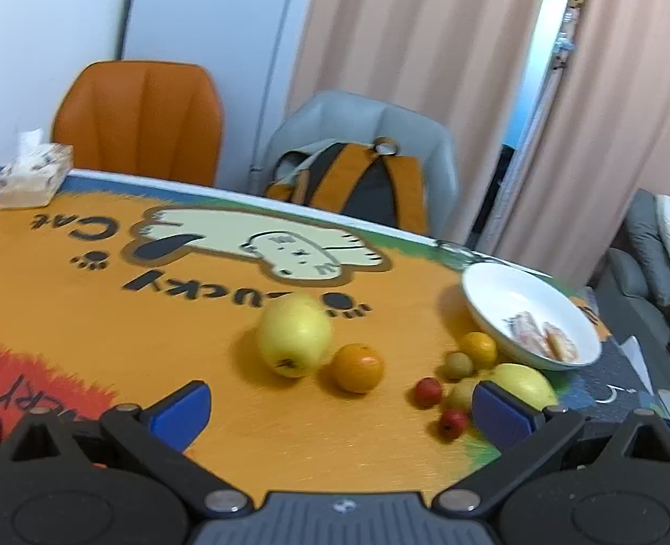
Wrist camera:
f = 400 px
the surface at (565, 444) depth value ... 0.073 metres
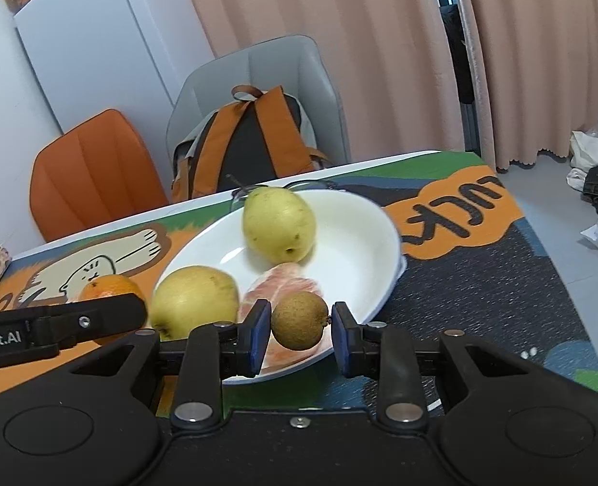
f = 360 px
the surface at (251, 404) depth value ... 0.223 metres
